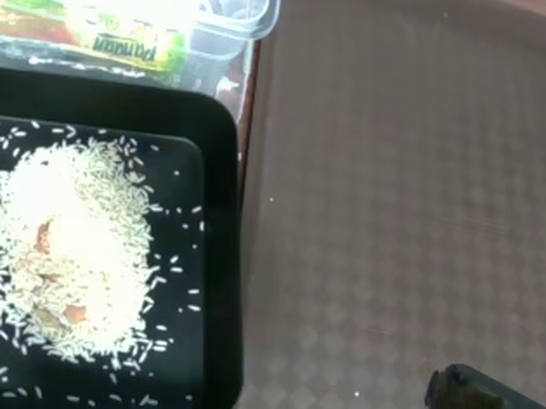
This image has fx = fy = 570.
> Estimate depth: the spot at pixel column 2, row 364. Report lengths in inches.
10.8
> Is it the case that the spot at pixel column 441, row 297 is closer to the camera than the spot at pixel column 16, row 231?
no
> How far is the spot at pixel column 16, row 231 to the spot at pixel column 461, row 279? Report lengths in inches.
11.3
